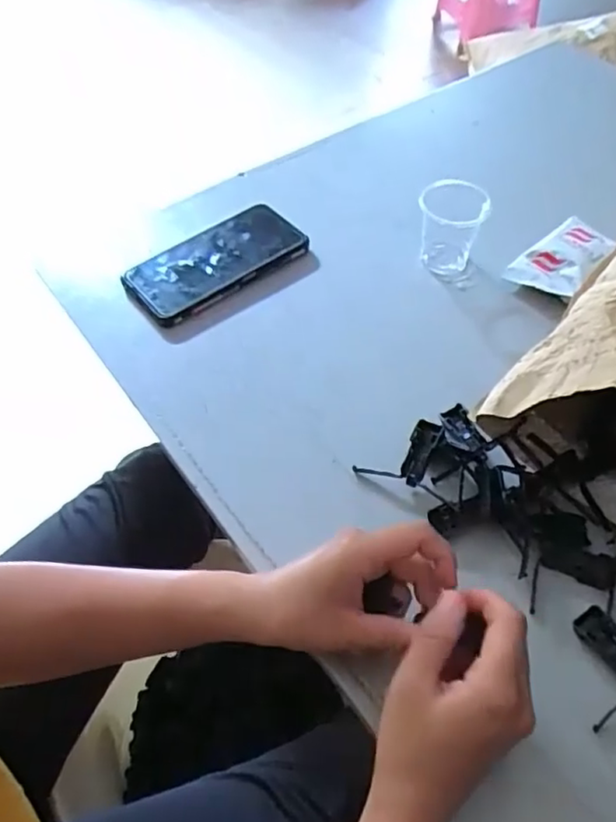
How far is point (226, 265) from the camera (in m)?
0.56
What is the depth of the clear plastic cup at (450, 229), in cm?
56.4
